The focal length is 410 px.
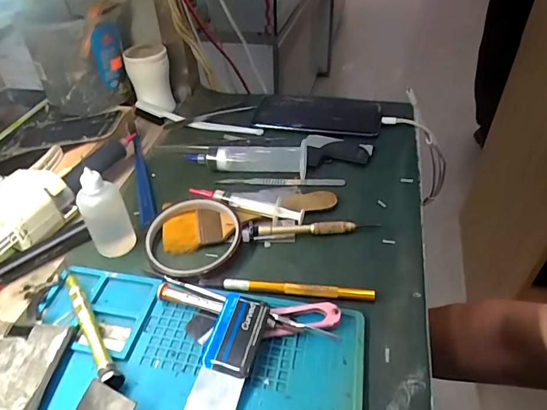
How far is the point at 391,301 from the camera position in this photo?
0.31 metres

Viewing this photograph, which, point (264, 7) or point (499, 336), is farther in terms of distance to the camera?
point (264, 7)

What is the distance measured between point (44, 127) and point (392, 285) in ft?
1.53

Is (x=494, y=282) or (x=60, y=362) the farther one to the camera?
(x=494, y=282)

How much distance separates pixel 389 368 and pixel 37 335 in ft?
0.80

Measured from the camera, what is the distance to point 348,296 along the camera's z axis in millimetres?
313

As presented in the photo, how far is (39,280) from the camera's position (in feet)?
1.11

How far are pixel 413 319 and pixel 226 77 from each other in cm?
39.4

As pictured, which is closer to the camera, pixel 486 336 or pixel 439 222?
pixel 486 336

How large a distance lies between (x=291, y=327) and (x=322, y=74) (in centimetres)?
203.6

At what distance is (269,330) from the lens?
0.947 feet

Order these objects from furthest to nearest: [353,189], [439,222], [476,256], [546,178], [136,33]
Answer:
[439,222] → [476,256] → [546,178] → [136,33] → [353,189]

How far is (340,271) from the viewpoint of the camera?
1.111ft

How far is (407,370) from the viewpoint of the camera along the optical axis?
0.27 m

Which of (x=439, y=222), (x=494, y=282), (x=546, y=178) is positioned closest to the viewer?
(x=546, y=178)

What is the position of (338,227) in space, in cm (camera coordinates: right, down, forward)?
(5.6, 1.9, 36.2)

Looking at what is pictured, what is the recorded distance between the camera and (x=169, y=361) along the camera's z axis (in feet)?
0.92

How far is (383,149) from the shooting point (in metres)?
0.45

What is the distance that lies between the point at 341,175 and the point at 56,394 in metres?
0.31

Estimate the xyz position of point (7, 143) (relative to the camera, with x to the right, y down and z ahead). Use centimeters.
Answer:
(-33.1, -7.7, 49.7)

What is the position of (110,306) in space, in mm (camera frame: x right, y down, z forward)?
(-127, 79, 314)

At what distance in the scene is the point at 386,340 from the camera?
28.9cm

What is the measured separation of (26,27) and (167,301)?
370mm
